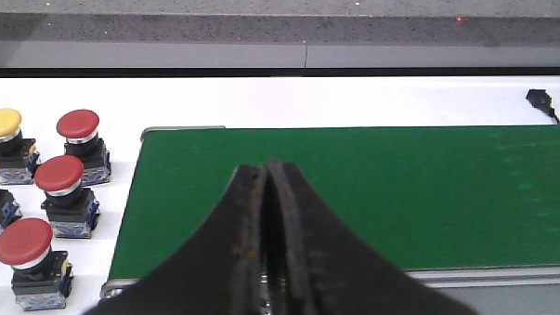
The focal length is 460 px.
Operator: Which way should the camera pan to push the yellow button near (1, 123) further from the centre of the view, left or right?
Robot: Right
Operator: Cropping away the lower part of the picture bit by bit, which of the red button near (26, 239) or the yellow button near (1, 123) is the last to remain?
Robot: The yellow button
Operator: With 12 o'clock as straight ahead, which is closer to the direction of the red button near (26, 239) for a viewer in front of the camera looking back at it: 9 o'clock or 3 o'clock?
Robot: 3 o'clock
